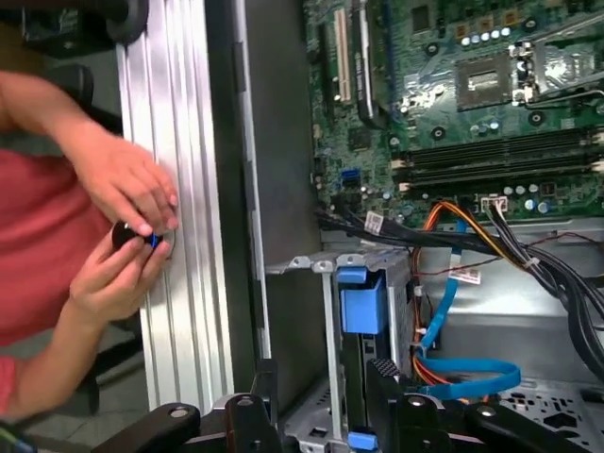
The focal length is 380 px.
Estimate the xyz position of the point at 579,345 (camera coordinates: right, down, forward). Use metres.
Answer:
(0.161, 0.066, 0.212)

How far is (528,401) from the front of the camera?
0.305 metres

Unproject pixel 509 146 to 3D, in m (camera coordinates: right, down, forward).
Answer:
(0.170, -0.068, 0.302)

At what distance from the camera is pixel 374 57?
0.947 feet

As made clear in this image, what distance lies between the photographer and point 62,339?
1.722 feet

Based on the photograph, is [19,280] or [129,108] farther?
[19,280]

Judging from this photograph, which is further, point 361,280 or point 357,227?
point 357,227

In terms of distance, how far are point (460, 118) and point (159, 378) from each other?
49.4 centimetres

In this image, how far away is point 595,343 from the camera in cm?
20.9

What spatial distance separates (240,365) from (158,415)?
0.147 meters

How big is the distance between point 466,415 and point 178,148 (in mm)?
460

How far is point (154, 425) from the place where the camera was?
98mm

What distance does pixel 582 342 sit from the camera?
21.2 cm

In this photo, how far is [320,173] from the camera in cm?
37.2

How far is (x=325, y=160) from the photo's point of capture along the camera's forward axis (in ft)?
1.236

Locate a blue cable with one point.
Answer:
(452, 368)

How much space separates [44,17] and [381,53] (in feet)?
6.617

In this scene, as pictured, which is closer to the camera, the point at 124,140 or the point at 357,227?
the point at 357,227
